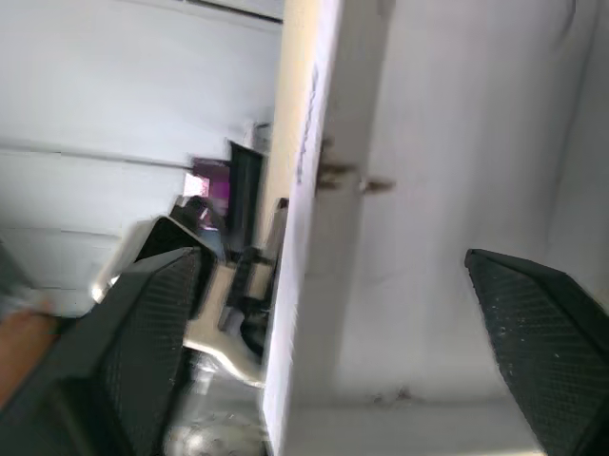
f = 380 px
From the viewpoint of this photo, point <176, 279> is 3.3 in away.
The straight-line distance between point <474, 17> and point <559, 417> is 4.0 in.
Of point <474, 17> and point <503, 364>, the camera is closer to point <503, 364>.
